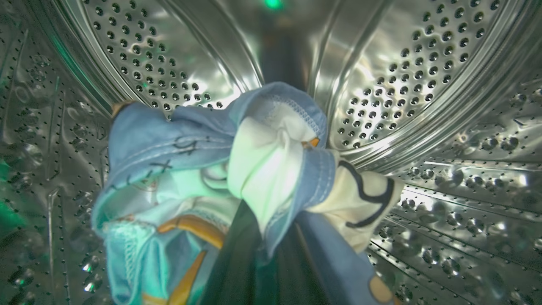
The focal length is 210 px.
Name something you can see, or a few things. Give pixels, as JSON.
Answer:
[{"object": "clothes", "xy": [203, 169]}]

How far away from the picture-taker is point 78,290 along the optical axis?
0.535 feet

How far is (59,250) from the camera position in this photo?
0.173 metres

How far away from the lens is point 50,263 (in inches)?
6.36

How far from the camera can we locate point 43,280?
5.94 inches

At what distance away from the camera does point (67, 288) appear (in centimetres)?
16.0
